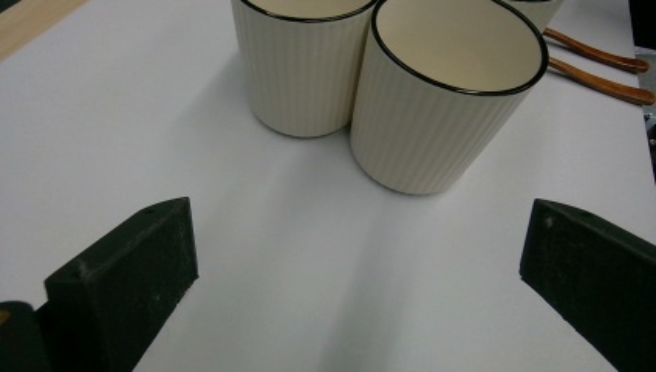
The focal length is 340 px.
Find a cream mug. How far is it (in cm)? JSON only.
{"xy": [454, 64], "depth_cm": 22.1}
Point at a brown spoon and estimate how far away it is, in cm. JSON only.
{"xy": [632, 65], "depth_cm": 31.5}
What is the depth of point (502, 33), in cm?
18.7
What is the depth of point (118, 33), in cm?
29.2
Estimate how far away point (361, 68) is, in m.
0.19
